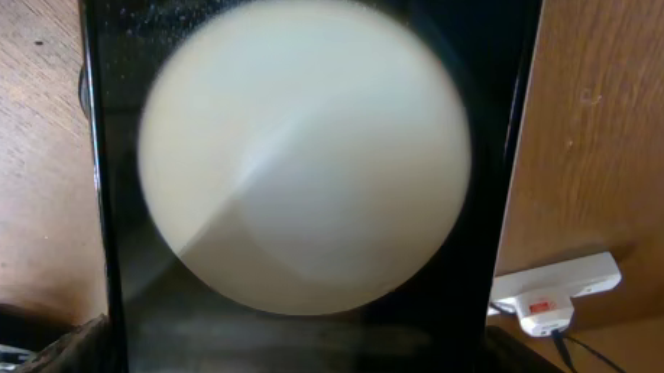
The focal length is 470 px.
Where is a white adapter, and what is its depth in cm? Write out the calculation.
Position in the image: (531, 292)
Edge pixels: (548, 266), (562, 328)
Size in the image = sqrt((562 - 548)**2 + (328 - 266)**2) = 64 px
True size ~ 6.1 cm
Distance = focal length * true size / size in the image = 470 * 6.1 / 64 = 44.8 cm
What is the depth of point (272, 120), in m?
0.074
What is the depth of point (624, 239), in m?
0.442
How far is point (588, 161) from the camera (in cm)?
31.4
